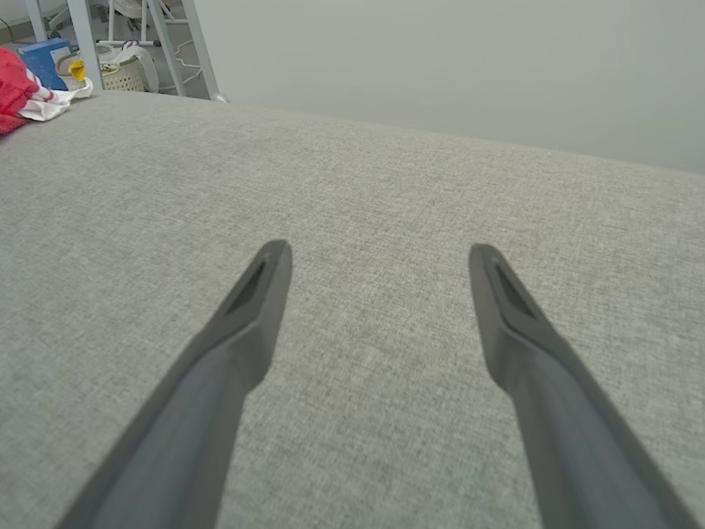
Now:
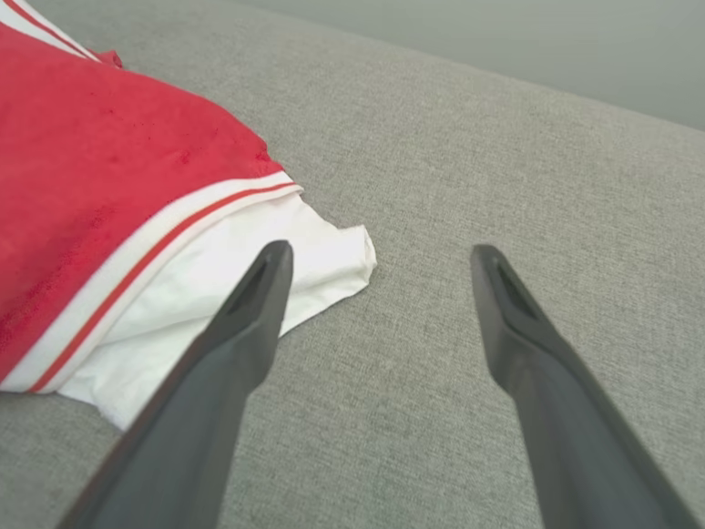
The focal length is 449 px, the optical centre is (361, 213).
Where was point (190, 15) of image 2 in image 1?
[280, 131]
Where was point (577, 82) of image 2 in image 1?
out of view
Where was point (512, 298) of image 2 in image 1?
on the gripper
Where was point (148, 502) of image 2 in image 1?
on the gripper
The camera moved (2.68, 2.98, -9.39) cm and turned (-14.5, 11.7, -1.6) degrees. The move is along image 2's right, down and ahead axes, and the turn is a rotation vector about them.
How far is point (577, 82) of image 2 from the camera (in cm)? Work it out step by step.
Match in image 1: out of view, so can't triangulate
Depth by eye ≈ 50.0 cm
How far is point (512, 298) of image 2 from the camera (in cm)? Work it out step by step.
Match in image 1: it moves with the camera, so can't triangulate
Depth by eye ≈ 8.9 cm
